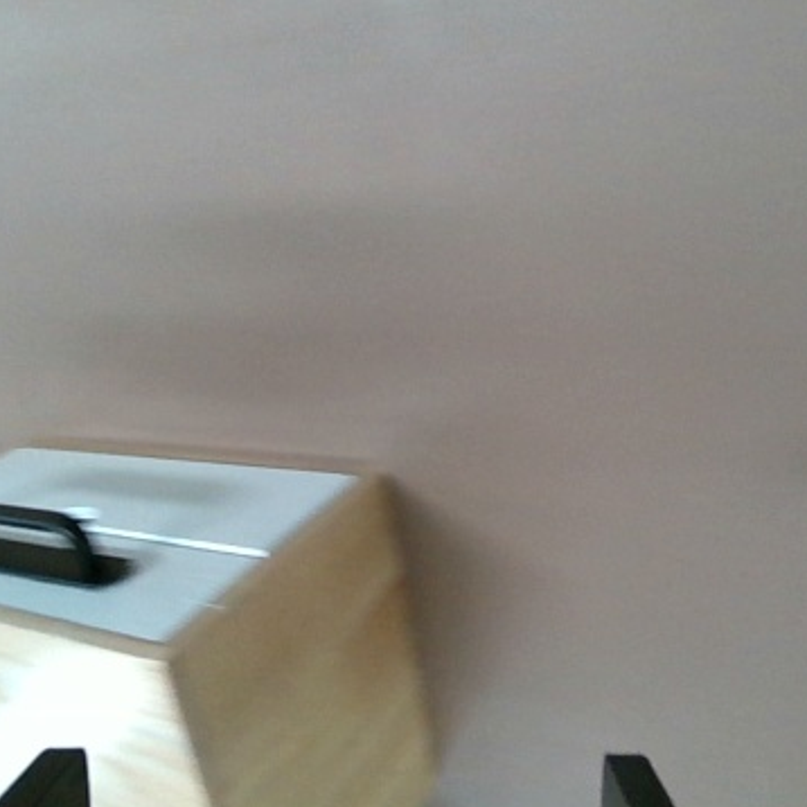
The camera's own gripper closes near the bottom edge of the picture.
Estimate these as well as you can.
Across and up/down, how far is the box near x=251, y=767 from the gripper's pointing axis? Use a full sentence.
In the gripper frame, pointing the fingers straight at the box near x=251, y=767 calls for a shift of 7.0 cm to the left and 13.7 cm down.
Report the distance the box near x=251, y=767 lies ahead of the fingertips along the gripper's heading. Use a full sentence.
Counting only the direction the gripper points, the box is ahead of the jaw tips by 27.8 cm.
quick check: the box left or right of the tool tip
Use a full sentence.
To bring the tool in line with the box, nudge it left.
